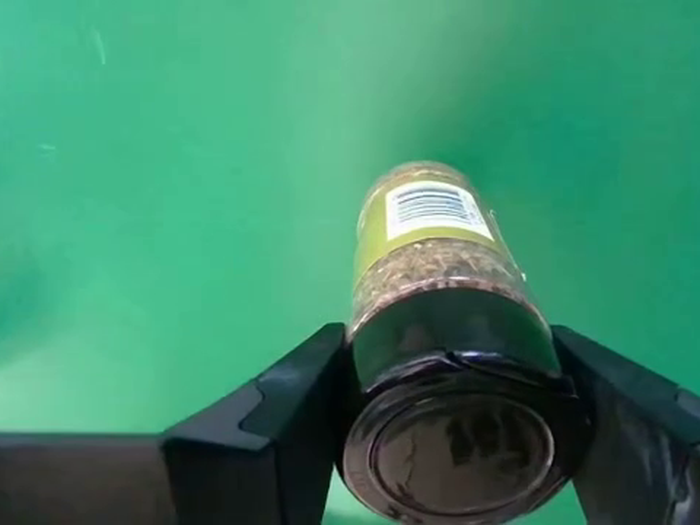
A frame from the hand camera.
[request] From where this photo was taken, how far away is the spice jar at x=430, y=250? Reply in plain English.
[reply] The range from the camera to the spice jar at x=430, y=250 is 9.6 cm.
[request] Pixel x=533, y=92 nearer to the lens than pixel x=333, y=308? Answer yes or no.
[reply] Yes.
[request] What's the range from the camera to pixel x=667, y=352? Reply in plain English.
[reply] The scene depth at pixel x=667, y=352 is 20.1 cm.
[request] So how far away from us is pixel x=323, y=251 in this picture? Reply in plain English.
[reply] The camera sees pixel x=323, y=251 at a depth of 22.5 cm.
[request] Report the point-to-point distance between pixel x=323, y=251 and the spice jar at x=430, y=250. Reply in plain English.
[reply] In the real scene, pixel x=323, y=251 and the spice jar at x=430, y=250 are separated by 13.3 cm, point to point.
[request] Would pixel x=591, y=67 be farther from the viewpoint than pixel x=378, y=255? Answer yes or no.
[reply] Yes.
